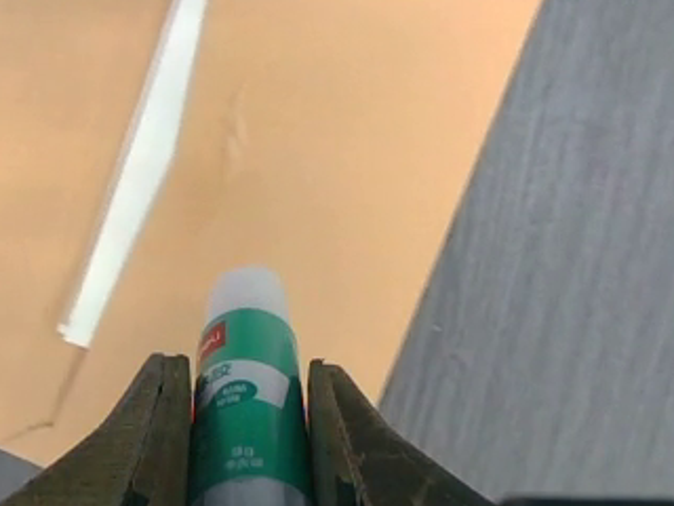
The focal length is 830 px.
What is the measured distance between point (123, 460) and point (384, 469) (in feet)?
0.098

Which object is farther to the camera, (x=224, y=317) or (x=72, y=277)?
(x=72, y=277)

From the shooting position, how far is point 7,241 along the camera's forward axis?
24.7 centimetres

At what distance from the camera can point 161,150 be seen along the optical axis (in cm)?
24.1

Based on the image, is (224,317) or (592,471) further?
(592,471)

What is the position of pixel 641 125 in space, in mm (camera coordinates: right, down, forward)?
(84, -35, 236)

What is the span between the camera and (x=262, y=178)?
0.241 metres

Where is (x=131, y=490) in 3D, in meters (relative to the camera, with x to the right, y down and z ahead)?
(-0.022, 0.025, 0.085)

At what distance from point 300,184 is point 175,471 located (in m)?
0.143

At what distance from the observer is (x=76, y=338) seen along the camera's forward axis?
0.250 m

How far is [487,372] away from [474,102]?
0.258 ft

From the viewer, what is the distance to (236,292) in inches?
6.48

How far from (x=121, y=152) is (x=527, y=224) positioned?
0.120 metres

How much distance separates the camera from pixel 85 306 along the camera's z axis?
24.9 cm

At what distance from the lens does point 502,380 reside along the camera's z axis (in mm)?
249

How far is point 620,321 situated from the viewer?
0.245 meters

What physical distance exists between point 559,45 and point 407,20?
4.2 centimetres

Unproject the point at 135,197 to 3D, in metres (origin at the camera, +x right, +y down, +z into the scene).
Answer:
(-0.060, -0.017, 0.243)

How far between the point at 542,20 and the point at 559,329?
8.8 cm

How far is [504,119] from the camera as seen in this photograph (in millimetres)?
238
